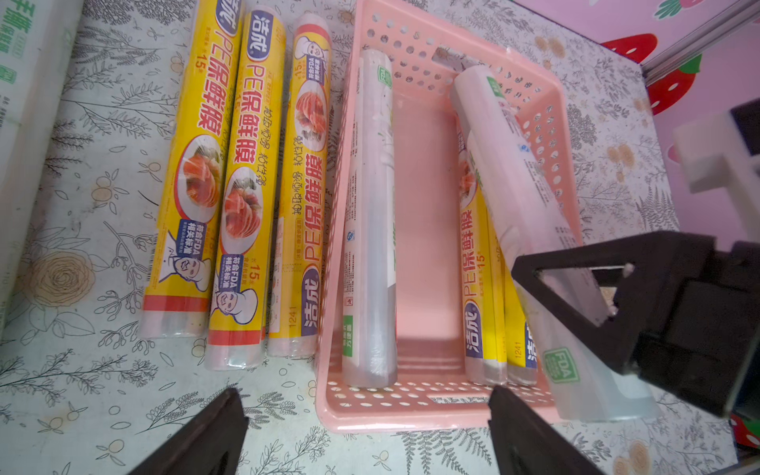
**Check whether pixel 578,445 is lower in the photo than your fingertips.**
Yes

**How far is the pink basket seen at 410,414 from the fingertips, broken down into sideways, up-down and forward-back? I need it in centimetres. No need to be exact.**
Right: 3 cm, down: 9 cm, forward: 5 cm

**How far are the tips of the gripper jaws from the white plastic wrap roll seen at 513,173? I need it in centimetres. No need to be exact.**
Roughly 20 cm

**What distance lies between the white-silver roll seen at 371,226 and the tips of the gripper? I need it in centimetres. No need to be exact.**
Roughly 15 cm

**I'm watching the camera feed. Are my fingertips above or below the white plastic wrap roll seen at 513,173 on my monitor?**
Below

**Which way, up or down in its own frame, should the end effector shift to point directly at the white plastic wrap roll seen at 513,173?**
Up

